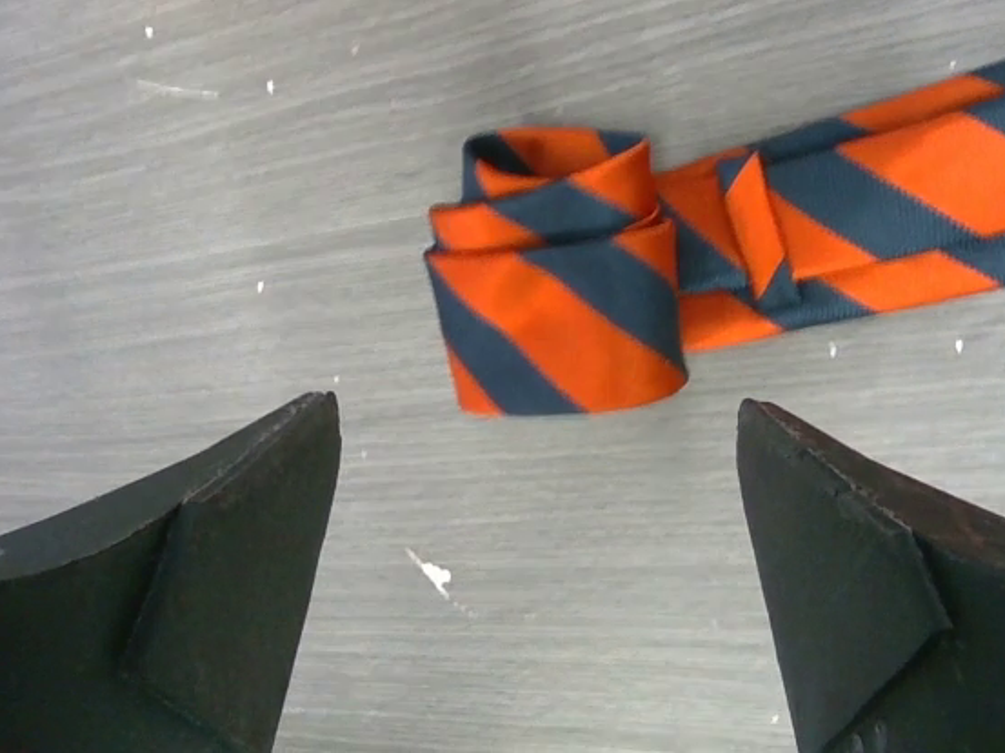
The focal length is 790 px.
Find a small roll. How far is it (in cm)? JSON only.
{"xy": [560, 308], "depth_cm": 21.1}
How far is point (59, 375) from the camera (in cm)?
33.8
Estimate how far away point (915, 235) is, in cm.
21.0
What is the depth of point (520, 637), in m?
0.29
